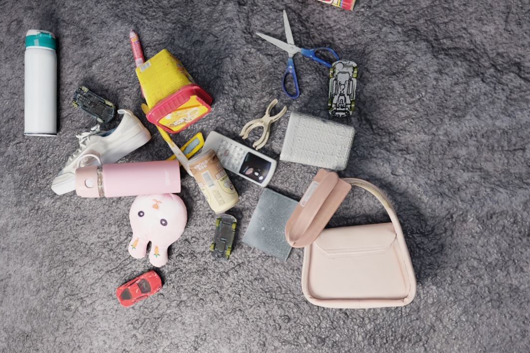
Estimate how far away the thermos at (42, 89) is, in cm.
97.4
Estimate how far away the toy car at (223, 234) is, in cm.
89.8
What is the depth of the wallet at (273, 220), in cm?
88.0
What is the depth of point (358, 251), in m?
0.774
